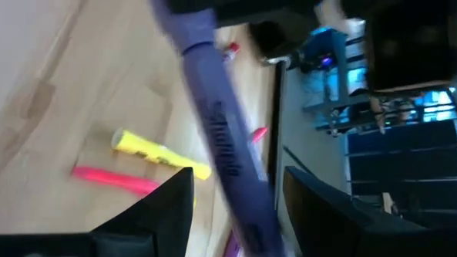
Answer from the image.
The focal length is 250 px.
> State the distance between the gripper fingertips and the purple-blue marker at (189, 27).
About 6.4 centimeters straight-line.
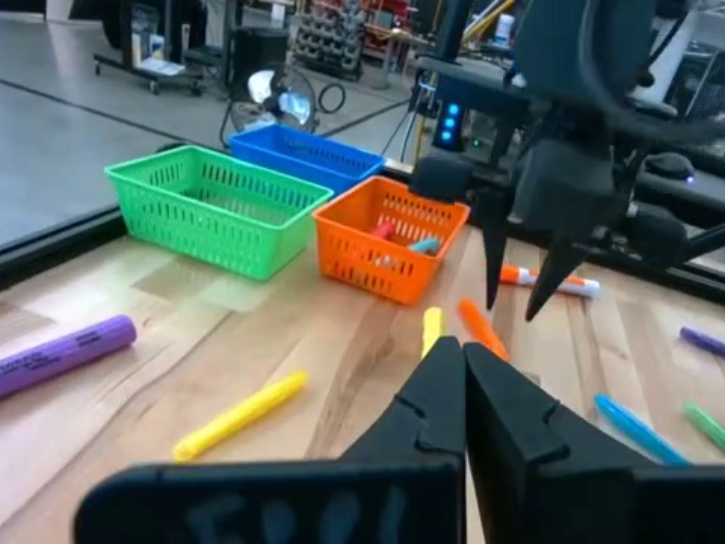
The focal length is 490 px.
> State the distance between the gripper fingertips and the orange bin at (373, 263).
About 29.7 centimeters straight-line.
